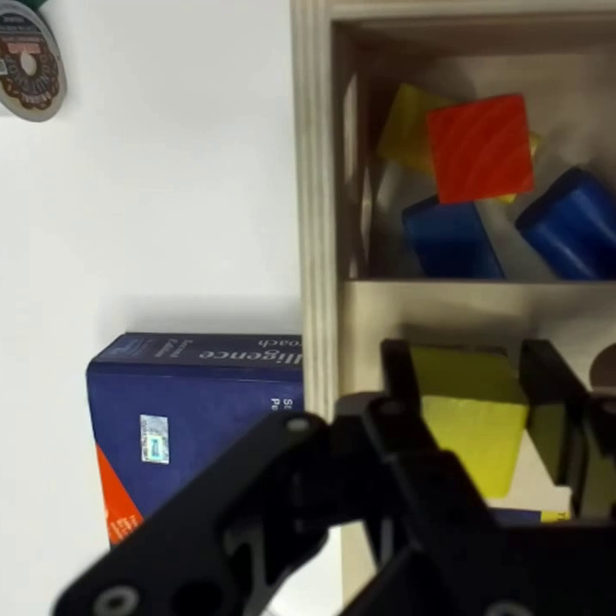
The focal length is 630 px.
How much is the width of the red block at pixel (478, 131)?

approx. 2.9 cm

